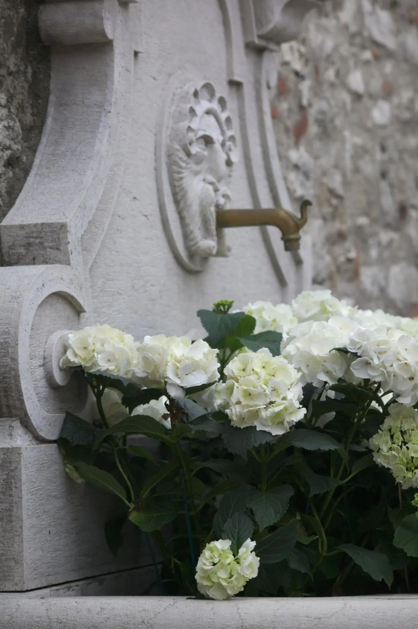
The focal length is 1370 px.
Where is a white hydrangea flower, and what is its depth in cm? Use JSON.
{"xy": [262, 392], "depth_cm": 229.1}
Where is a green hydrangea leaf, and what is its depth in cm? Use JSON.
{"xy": [310, 439], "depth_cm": 231.6}
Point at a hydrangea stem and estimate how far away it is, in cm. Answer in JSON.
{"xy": [188, 521], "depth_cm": 243.2}
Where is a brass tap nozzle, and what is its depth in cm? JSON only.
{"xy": [268, 219], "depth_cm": 308.2}
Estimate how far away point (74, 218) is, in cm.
256.2
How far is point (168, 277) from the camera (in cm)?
300.0
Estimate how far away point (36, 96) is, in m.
2.744
